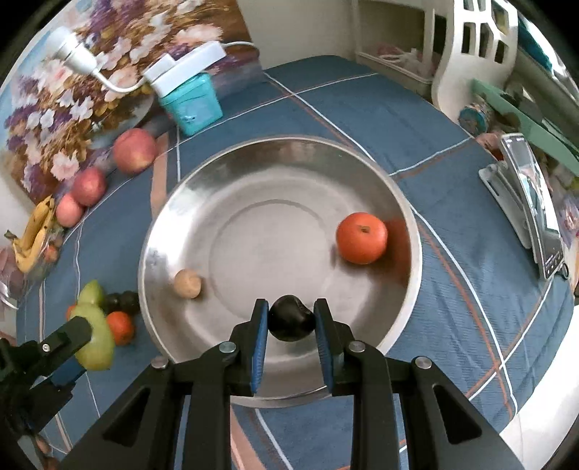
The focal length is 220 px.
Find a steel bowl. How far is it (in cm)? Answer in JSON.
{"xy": [254, 219], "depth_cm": 20.8}
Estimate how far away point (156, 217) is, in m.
0.193
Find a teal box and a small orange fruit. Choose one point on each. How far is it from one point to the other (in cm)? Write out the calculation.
Teal box: at (194, 106), depth ≈ 26.0 cm
Small orange fruit: at (360, 235), depth ≈ 14.8 cm
Difference in the image plane ≈ 27.8 cm
Depth difference = 26.0 - 14.8 = 11.2 cm
Straight-line distance = √(difference in the image plane² + depth difference²) = √(27.8² + 11.2²) = 30.0 cm
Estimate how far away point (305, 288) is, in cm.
17.3
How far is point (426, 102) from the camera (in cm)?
24.9
